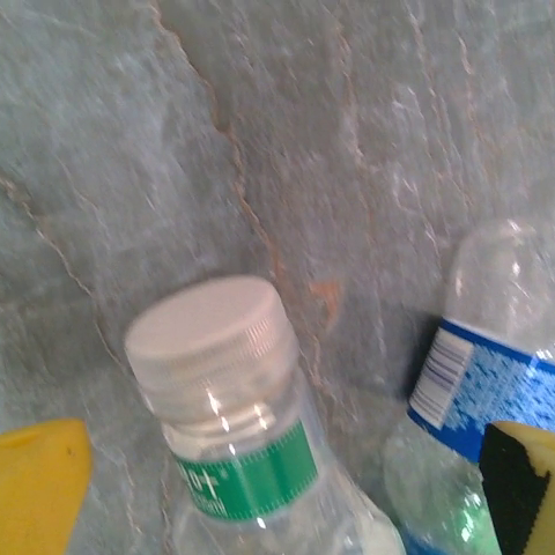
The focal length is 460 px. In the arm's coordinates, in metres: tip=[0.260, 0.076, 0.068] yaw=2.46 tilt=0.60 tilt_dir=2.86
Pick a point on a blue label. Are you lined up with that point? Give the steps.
Blue label: at (478, 382)
Where the gripper would land if lowered straight down: (257, 425)
Gap right in the picture ≈ 0.090 m
Gap up in the picture ≈ -0.017 m, ignoring height (the point only appears above the landing spot because of the viewpoint)
Picture right, in the arm's axes = (cos(yaw), sin(yaw)) = (cos(2.46), sin(2.46)) = (-0.777, 0.630)
Picture up, in the arm's axes = (-sin(yaw), cos(yaw)) = (-0.630, -0.777)
Move = gap right · picture right + gap up · picture up = 0.090 · (-0.777, 0.630) + (-0.017) · (-0.630, -0.777) = (-0.059, 0.070) m
New position = tip + move = (0.260, 0.076) + (-0.059, 0.070) = (0.201, 0.146) m
Distance to move = √((-0.059)² + 0.070²) = 0.092 m
Lined up (within 0.02 m)? 0.092 ≥ 0.02, so no
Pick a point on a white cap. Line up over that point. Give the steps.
White cap: at (209, 349)
Where the gripper would land if lowered straight down: (257, 425)
Gap right in the picture ≈ -0.009 m
Gap up in the picture ≈ 0.019 m
Picture right, in the arm's axes = (cos(yaw), sin(yaw)) = (cos(2.46), sin(2.46)) = (-0.777, 0.630)
Picture up, in the arm's axes = (-sin(yaw), cos(yaw)) = (-0.630, -0.777)
Move = gap right · picture right + gap up · picture up = -0.009 · (-0.777, 0.630) + 0.019 · (-0.630, -0.777) = (-0.005, -0.020) m
New position = tip + move = (0.260, 0.076) + (-0.005, -0.020) = (0.255, 0.056) m
Distance to move = √((-0.005)² + (-0.020)²) = 0.021 m
Lined up before the move (within 0.02 m)? 0.021 ≥ 0.02, so no
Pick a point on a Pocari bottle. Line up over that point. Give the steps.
Pocari bottle: at (541, 309)
Where the gripper would land if lowered straight down: (257, 425)
Gap right in the picture ≈ 0.109 m
Gap up in the picture ≈ 0.009 m
Picture right, in the arm's axes = (cos(yaw), sin(yaw)) = (cos(2.46), sin(2.46)) = (-0.777, 0.630)
Picture up, in the arm's axes = (-sin(yaw), cos(yaw)) = (-0.630, -0.777)
Move = gap right · picture right + gap up · picture up = 0.109 · (-0.777, 0.630) + 0.009 · (-0.630, -0.777) = (-0.090, 0.062) m
New position = tip + move = (0.260, 0.076) + (-0.090, 0.062) = (0.170, 0.138) m
Distance to move = √((-0.090)² + 0.062²) = 0.109 m
Lined up before the move (within 0.02 m)? 0.109 ≥ 0.02, so no
